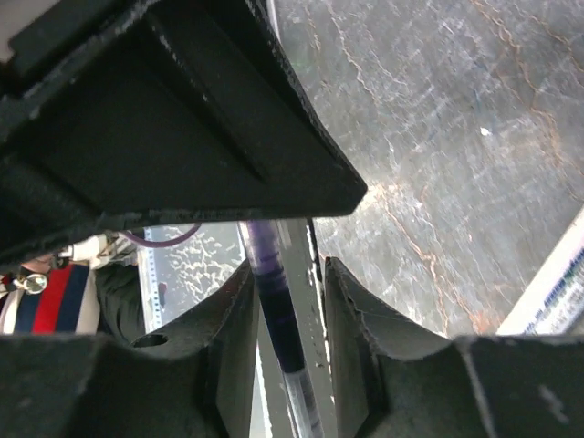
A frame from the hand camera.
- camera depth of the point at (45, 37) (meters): 0.064
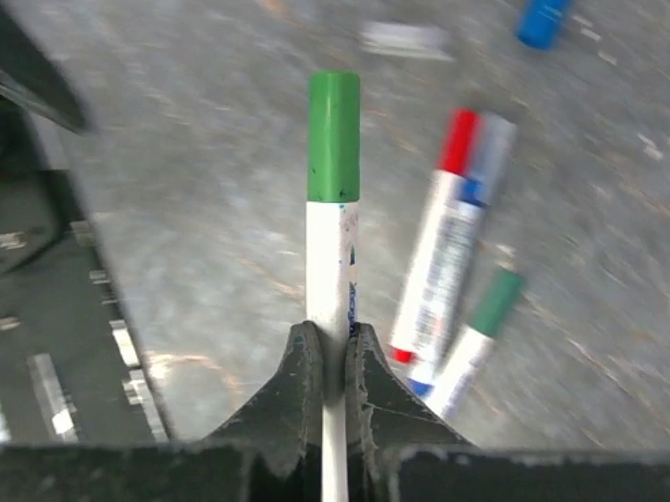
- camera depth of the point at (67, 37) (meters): 0.387
